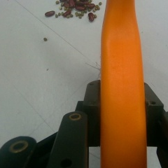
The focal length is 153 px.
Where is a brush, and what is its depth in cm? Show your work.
Position in the image: (122, 70)
Edge pixels: (100, 84), (143, 84)
Span in the image = 143 − 100 = 43 px
Physical span ≈ 2.2 cm
Distance from the camera = focal length × physical span ÷ span in the image = 153 × 2.2 ÷ 43 = 7.8 cm
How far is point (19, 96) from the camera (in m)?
0.189
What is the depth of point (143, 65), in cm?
20.0
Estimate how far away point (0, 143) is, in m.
0.168
